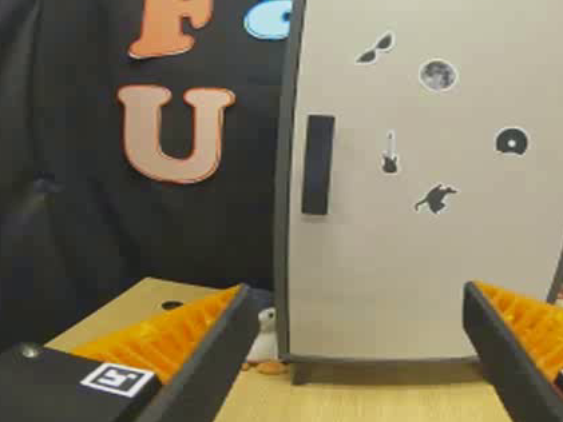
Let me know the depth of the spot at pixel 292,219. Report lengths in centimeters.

55.0 cm.

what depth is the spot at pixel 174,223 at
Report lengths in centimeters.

121.0 cm.

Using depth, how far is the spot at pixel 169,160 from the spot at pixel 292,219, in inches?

28.3 in.

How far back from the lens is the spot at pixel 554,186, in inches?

18.7 in.

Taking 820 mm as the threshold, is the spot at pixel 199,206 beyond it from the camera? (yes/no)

Yes.

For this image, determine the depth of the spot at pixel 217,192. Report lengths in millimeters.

1175 mm.

